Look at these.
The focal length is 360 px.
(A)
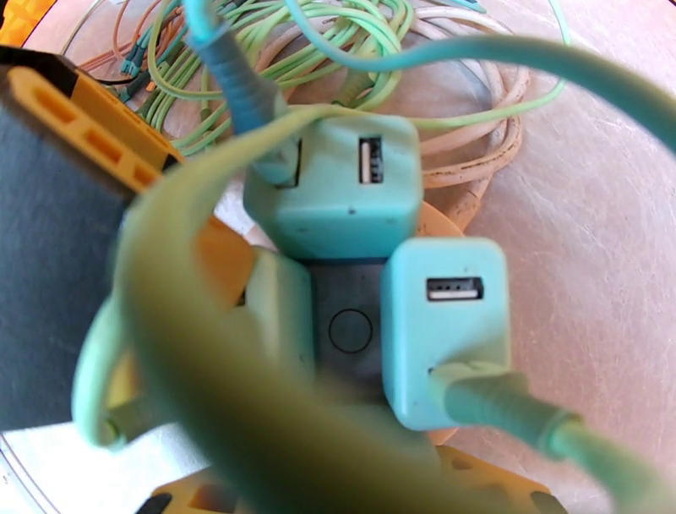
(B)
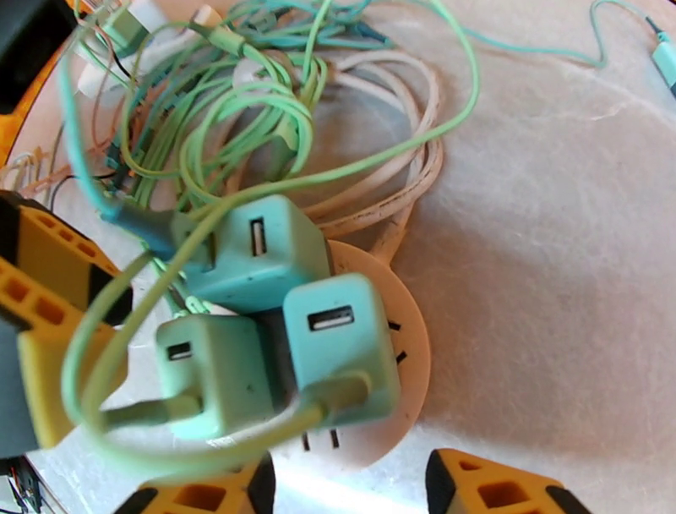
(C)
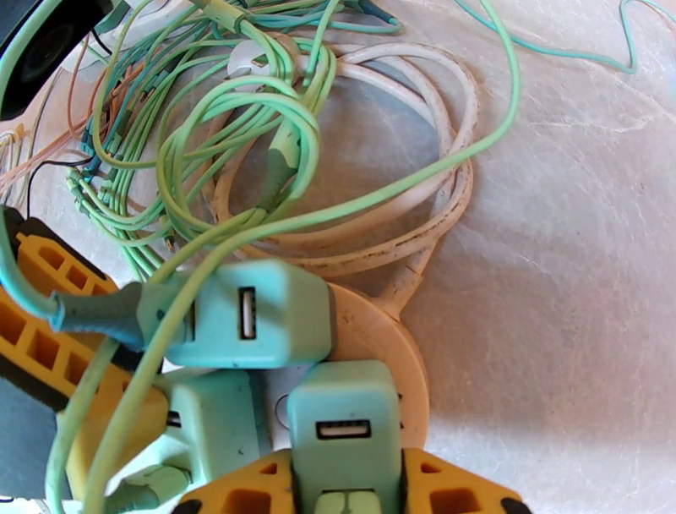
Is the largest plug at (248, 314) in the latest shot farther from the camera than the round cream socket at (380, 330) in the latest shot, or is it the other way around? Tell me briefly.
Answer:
Looks like the round cream socket.
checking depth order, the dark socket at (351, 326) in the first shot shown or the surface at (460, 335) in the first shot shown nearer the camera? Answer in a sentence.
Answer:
The surface at (460, 335) in the first shot shown sits closer.
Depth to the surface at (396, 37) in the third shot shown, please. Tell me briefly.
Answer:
Close to 14.2 centimetres.
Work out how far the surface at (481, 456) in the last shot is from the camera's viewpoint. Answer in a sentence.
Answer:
That's 13.4 centimetres.
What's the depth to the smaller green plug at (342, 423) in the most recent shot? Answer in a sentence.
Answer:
The camera is 7.5 centimetres from the smaller green plug at (342, 423) in the most recent shot.
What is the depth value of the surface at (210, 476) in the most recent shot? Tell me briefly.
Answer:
Somewhere near 7.9 centimetres.
